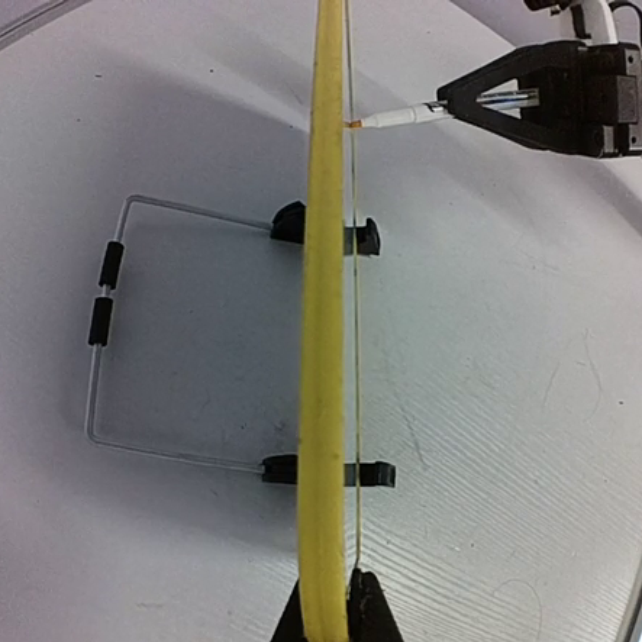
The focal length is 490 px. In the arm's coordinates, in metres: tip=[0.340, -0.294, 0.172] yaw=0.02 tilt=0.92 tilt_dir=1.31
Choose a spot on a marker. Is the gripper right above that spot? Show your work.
Marker: pixel (426, 112)
Going straight down, the gripper lands at: (234, 563)
Gap right in the image ≈ 0.062 m
Gap up in the image ≈ 0.217 m
Image right, in the arm's axes = (cos(yaw), sin(yaw)) = (cos(0.02), sin(0.02)) = (1.000, 0.020)
Image up, in the arm's axes = (-sin(yaw), cos(yaw)) = (-0.020, 1.000)
Move = gap right × image right + gap up × image up = 0.062 × (1.000, 0.020) + 0.217 × (-0.020, 1.000) = (0.058, 0.218) m
Target = tip + move = (0.340, -0.294) + (0.058, 0.218) = (0.398, -0.076) m
Distance to move = √(0.058² + 0.218²) = 0.226 m
Lined up (within 0.02 m)? 0.226 ≥ 0.02, so no
